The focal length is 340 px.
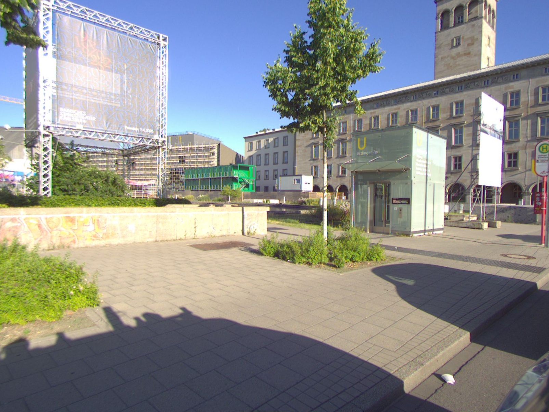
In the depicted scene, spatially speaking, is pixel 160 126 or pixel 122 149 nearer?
pixel 160 126

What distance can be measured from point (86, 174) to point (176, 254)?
32.8 ft

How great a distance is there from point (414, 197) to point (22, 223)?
41.1 feet

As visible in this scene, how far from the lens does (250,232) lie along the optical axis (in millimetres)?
11613

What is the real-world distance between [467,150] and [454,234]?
45.6m

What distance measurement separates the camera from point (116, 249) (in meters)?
7.77

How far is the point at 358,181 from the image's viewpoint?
15.2 m

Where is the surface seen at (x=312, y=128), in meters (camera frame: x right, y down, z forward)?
(0.87, -1.71, 7.86)

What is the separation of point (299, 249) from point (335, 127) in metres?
2.96

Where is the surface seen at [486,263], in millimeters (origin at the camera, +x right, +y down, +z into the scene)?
(4829, 1248, 7927)

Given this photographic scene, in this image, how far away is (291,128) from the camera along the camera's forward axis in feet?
28.3

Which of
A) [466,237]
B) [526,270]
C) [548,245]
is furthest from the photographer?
[466,237]

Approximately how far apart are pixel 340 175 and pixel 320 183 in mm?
5292

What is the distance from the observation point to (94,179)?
14.6 meters

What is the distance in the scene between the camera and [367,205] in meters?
14.9

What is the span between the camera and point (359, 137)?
15.0 m

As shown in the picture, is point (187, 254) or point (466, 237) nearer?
point (187, 254)

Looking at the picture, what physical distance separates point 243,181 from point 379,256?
71095 millimetres

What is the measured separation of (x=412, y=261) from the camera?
7.98 m

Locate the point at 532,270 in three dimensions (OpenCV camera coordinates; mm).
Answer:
(5439, 1297, 7379)

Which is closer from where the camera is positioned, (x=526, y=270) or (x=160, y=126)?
(x=526, y=270)

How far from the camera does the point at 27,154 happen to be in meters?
16.5

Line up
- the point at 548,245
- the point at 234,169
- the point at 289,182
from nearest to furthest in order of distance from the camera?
the point at 548,245 < the point at 289,182 < the point at 234,169
